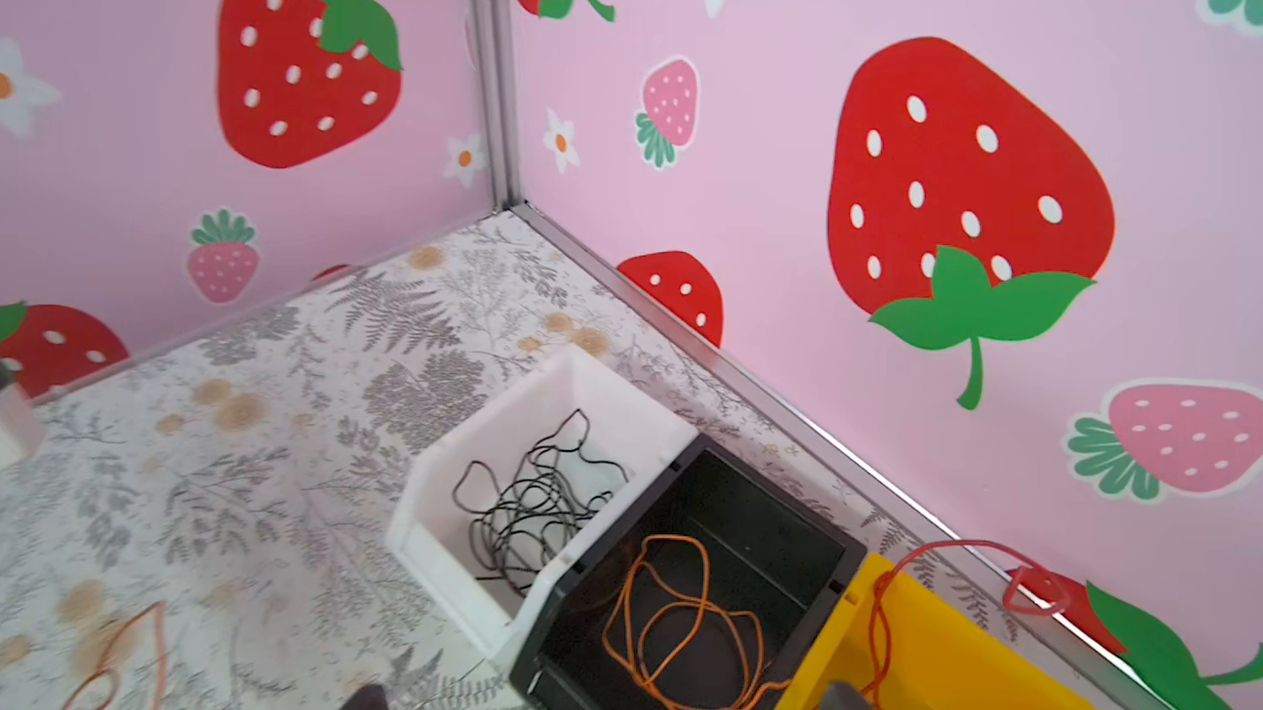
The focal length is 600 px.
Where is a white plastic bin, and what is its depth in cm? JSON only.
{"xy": [639, 434], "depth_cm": 43.2}
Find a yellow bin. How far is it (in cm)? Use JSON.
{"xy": [963, 692], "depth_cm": 33.5}
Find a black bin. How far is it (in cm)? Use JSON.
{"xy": [786, 560], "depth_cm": 39.1}
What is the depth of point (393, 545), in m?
0.388
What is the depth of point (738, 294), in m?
0.542
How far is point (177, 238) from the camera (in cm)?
56.2
